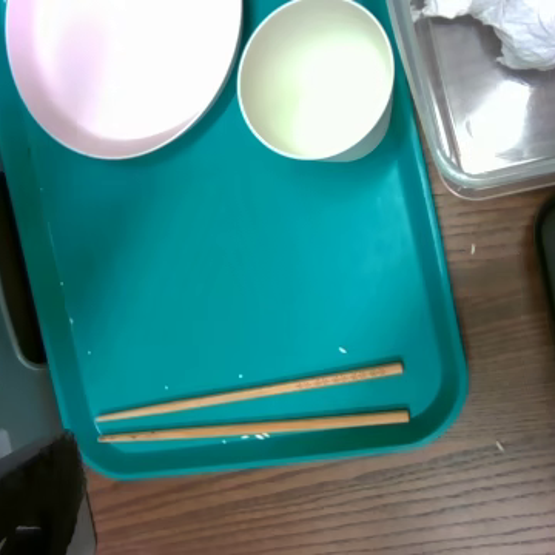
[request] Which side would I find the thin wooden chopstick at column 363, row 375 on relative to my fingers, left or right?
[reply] Right.
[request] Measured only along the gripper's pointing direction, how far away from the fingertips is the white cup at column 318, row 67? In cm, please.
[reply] 18.9 centimetres.
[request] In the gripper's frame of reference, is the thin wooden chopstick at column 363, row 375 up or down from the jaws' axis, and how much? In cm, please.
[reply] Down 12.4 centimetres.
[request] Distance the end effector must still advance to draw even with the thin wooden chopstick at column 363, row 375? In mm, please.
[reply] 199 millimetres.
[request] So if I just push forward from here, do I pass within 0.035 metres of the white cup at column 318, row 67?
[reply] No.
